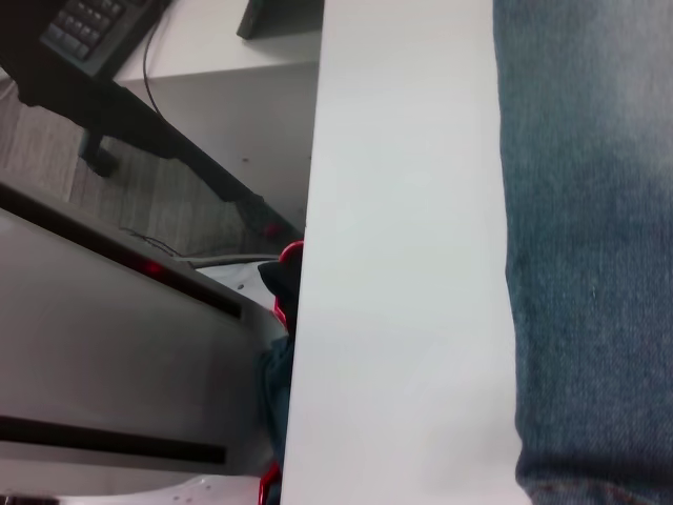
Figure out whether the spot at (571, 219) or the spot at (196, 184) is nearer the camera. Reply in plain English.
Between the spot at (196, 184) and the spot at (571, 219), the one that comes first in depth is the spot at (571, 219).
Tell me the distance from the camera to the spot at (55, 181). Reply in plain English.
The spot at (55, 181) sits 54.4 in from the camera.
Compare the depth of the spot at (609, 277) and the spot at (480, 139). Which is farther? Reply in plain English.
Between the spot at (609, 277) and the spot at (480, 139), the object deeper in the scene is the spot at (480, 139).
Report the depth value at the spot at (482, 347). Reply in plain English.
The spot at (482, 347) sits 8.7 in from the camera.
